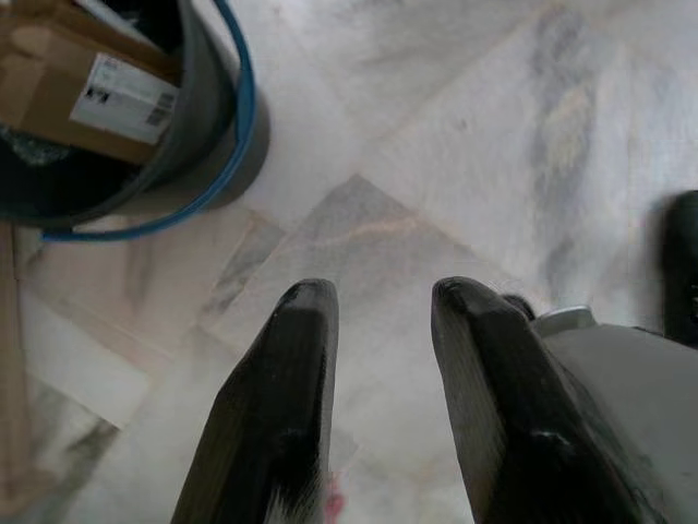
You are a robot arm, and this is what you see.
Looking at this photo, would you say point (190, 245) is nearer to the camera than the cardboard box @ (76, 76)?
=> no
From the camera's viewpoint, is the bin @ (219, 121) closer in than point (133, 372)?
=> yes
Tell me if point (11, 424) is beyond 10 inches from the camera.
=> yes
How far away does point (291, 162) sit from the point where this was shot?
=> about 0.650 meters
